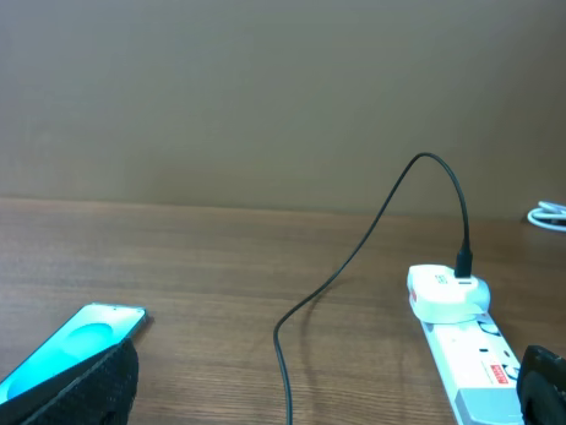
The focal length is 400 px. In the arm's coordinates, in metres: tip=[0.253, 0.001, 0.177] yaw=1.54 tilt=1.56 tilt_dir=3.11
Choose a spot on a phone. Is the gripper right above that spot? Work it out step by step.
Phone: pixel (104, 323)
Going straight down, the gripper lands: below the picture
Offset right in the picture ≈ -0.204 m
Offset up in the picture ≈ 0.223 m
Picture right, in the arm's axes = (cos(yaw), sin(yaw)) = (cos(1.54), sin(1.54)) = (0.031, 1.000)
Picture up, in the arm's axes = (-sin(yaw), cos(yaw)) = (-1.000, 0.031)
Move = offset right * picture right + offset up * picture up = -0.204 * (0.031, 1.000) + 0.223 * (-1.000, 0.031) = (-0.229, -0.197) m
Goal = tip + move = (0.253, 0.001) + (-0.229, -0.197) = (0.024, -0.196) m
Distance to move = sqrt((-0.229)^2 + (-0.197)^2) = 0.302 m
Lined up (within 0.02 m)? 0.302 >= 0.02, so no
